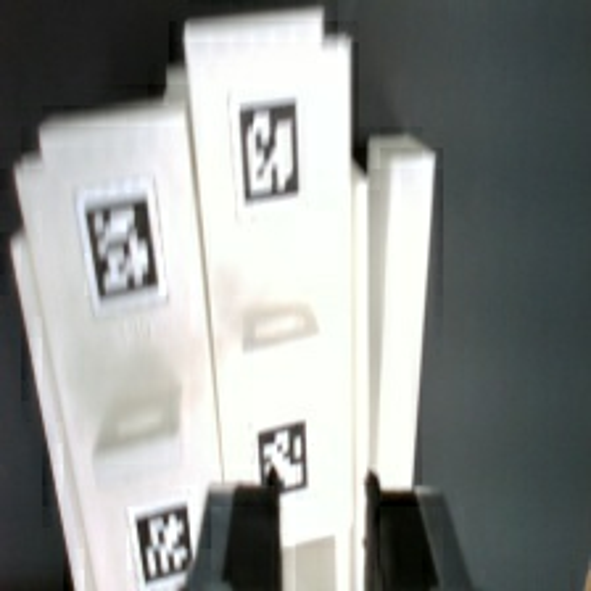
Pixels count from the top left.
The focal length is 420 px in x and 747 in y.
Is it the case that pixel column 373, row 391 lies farther from the camera than pixel column 513, row 423? Write 1 for yes and 0 for no.
0
Is it the case that pixel column 518, row 484 lies farther from the camera than pixel column 515, row 88? Write 1 for yes and 0 for no.
1
Is it the case that pixel column 215, row 249 lies farther from the camera than pixel column 352, row 101? Write 1 for yes and 0 for no.
0
How long would a straight line from pixel column 513, row 423 to pixel column 515, row 88 be? Reply in plain English.
The estimated distance from pixel column 515, row 88 to pixel column 513, row 423 is 11.5 centimeters.
what depth is pixel column 175, row 505 at
Reply in plain English.
Pixel column 175, row 505 appears at a camera distance of 16.5 centimeters.
Please determine how far apart pixel column 352, row 101 and pixel column 373, row 391 are. Reply in plain English.
The distance of pixel column 352, row 101 from pixel column 373, row 391 is about 8.1 centimeters.
Straight-line distance, pixel column 518, row 484 to pixel column 175, row 505? Reply in plain English.
Taking depth into account, pixel column 518, row 484 and pixel column 175, row 505 are 21.8 centimeters apart.
